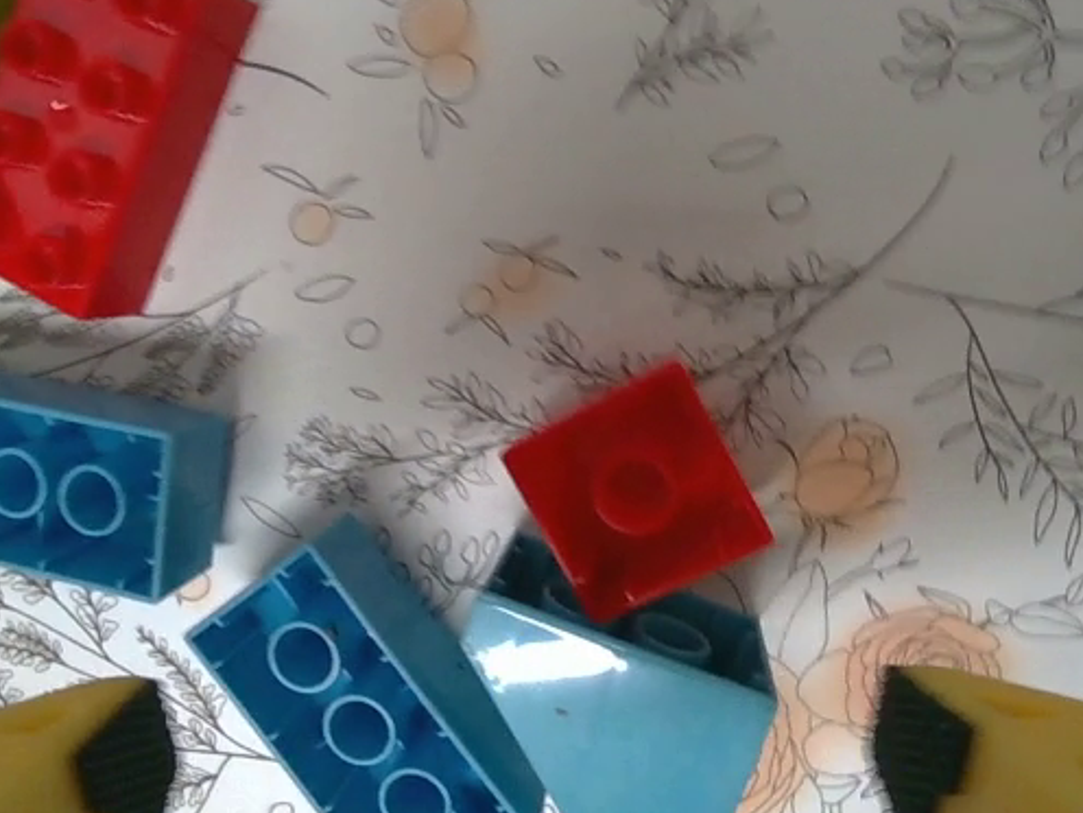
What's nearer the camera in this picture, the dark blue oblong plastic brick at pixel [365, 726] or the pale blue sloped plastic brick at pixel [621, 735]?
The pale blue sloped plastic brick is closer.
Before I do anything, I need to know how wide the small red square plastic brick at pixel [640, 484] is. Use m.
I'd put it at 0.032 metres.
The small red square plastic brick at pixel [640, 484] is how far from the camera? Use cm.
It's about 13.3 centimetres away.
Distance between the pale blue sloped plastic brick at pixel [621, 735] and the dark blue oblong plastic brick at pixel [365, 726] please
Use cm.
My estimate is 4.9 centimetres.
